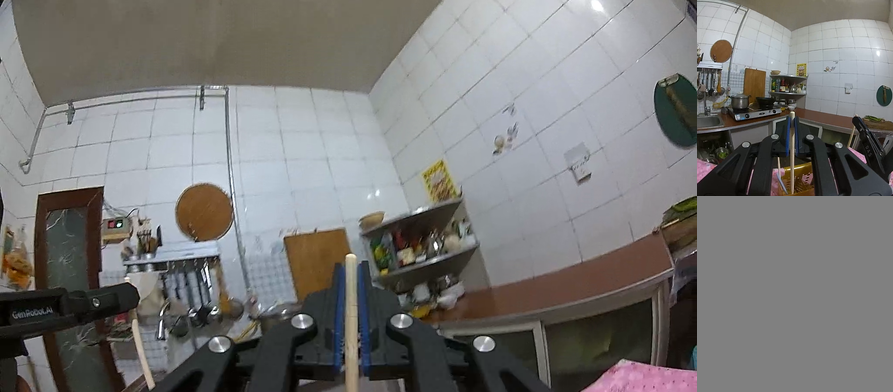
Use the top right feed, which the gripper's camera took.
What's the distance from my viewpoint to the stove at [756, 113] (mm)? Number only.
1024
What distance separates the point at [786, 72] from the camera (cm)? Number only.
210.2
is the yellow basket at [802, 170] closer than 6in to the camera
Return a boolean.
False
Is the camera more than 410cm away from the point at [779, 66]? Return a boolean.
False
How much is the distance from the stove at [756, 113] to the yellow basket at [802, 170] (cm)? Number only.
93.0
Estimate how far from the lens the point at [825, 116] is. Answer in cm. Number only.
142.5
